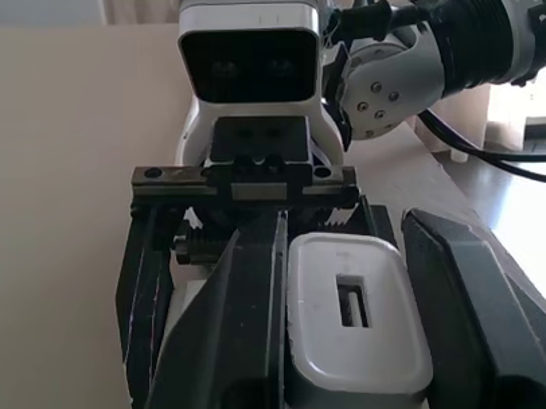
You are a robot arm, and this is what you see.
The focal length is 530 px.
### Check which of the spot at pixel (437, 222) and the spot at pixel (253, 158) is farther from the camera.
It would be the spot at pixel (253, 158).

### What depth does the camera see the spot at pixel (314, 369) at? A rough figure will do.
Roughly 7 centimetres.

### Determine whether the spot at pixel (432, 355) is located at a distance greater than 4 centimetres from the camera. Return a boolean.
True

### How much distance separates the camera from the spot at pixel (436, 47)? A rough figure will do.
It's 27 centimetres away.

